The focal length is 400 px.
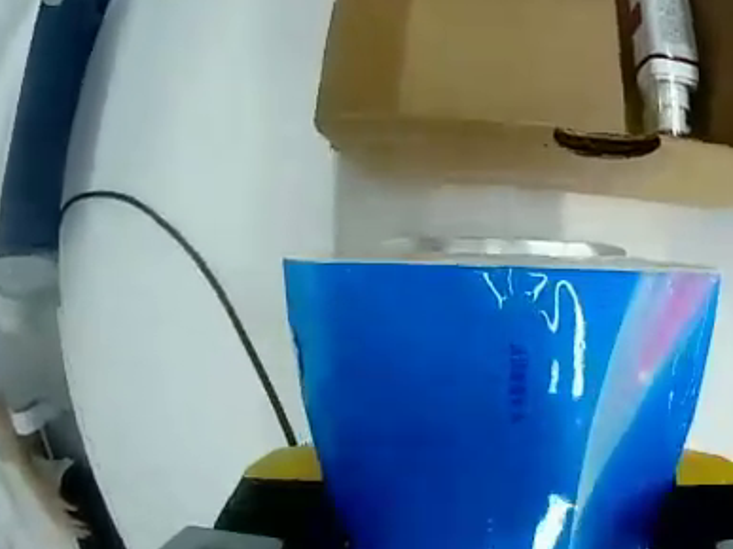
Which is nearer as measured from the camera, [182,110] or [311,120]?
[311,120]

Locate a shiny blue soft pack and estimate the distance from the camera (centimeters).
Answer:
(506, 438), 6.7 centimeters

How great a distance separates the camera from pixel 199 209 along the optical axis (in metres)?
0.218

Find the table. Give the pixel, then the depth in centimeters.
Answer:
[230,76], 21.0 centimeters

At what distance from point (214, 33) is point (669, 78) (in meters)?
0.260

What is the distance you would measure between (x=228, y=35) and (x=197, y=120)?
57 mm

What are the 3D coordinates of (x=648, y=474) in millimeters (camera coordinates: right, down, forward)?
(54, 42, 59)

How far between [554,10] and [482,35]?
4.2 centimetres

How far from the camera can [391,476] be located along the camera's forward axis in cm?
7.5

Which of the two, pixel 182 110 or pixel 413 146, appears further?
pixel 182 110

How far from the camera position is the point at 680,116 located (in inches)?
4.88

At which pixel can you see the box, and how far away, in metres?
[459, 40], 0.171 metres

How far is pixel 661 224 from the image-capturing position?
0.150 metres

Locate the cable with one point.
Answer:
[213, 283]

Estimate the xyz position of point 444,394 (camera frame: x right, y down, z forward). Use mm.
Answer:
(14, 23, 71)

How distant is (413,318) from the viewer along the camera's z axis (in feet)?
0.243

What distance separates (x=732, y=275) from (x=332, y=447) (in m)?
0.202

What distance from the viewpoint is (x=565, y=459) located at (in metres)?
0.063

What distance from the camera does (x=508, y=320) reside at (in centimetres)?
6.8

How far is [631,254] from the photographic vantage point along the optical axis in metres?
0.156

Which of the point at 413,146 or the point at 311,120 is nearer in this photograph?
the point at 413,146
